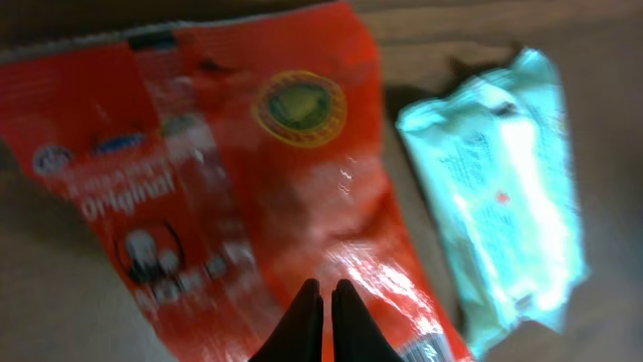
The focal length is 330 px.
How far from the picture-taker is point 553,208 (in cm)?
14.6

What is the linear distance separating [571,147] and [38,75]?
0.791 ft

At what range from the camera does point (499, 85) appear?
147 millimetres

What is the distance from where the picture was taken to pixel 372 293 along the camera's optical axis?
0.129 metres

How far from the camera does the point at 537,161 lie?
0.458 feet

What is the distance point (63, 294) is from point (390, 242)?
119mm

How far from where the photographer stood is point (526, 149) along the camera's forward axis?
0.138 m

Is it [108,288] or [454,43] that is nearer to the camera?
[108,288]

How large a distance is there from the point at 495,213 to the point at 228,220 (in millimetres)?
110

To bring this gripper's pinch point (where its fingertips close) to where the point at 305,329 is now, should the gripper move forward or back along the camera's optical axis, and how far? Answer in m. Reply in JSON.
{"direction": "back", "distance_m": 0.028}

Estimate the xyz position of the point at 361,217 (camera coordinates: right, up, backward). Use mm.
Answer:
(14, -14, -125)

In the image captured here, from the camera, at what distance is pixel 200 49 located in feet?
0.350

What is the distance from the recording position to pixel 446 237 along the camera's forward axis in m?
0.146

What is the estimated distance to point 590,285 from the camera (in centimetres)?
20.6

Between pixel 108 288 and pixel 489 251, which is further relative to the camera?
pixel 489 251

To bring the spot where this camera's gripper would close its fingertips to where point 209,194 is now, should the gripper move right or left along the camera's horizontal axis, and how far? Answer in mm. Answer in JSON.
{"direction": "left", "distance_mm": 38}

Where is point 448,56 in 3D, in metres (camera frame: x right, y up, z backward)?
(0.057, 0.057, -0.149)

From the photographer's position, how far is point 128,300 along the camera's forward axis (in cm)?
11.9

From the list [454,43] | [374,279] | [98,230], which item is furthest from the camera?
[454,43]

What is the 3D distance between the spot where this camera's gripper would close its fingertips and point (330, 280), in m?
0.028

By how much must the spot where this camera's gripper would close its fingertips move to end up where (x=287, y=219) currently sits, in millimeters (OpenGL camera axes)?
(-12, 20, -21)

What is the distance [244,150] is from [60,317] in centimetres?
8.7

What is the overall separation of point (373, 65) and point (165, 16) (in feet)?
0.251

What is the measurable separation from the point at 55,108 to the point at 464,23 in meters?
0.162

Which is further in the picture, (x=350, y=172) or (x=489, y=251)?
(x=489, y=251)

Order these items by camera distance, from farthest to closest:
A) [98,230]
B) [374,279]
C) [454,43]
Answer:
[454,43] → [374,279] → [98,230]

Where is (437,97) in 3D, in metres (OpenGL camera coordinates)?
(0.052, 0.039, -0.150)
